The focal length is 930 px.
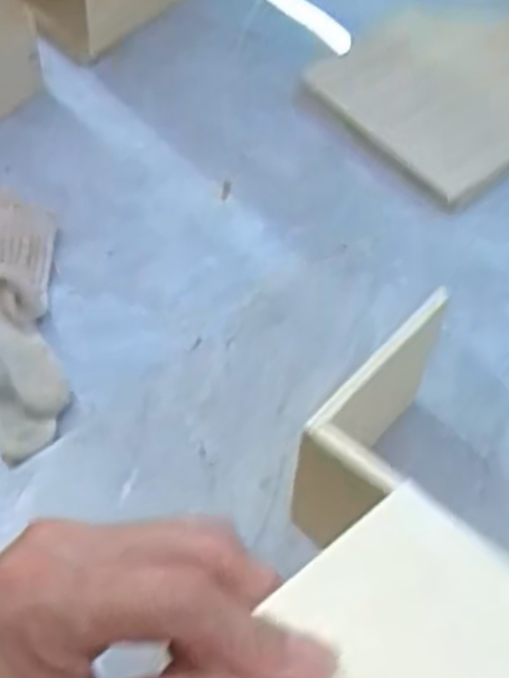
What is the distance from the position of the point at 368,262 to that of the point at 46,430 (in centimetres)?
18.0

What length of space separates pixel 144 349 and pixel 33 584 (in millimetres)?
224

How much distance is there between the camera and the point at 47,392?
16.35 inches

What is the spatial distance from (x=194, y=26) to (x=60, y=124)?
0.324 ft

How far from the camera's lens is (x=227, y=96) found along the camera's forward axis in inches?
21.30

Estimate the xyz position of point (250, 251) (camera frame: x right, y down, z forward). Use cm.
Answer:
(-0.2, -4.2, 48.4)

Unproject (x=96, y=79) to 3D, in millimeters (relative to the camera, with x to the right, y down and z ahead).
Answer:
(-89, -142, 558)

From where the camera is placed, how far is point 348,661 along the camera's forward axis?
0.239 metres

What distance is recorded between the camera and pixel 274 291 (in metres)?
0.465

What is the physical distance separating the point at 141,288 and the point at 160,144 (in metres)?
0.094

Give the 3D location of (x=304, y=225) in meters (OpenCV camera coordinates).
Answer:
(0.025, -0.055, 0.491)

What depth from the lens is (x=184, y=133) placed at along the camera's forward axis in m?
0.527

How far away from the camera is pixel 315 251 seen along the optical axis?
48.1 centimetres

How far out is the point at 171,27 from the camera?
57.1 centimetres

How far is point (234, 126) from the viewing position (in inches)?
20.84

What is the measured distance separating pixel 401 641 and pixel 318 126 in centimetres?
34.7

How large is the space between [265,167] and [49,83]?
13.0 cm

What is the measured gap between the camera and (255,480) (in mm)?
399
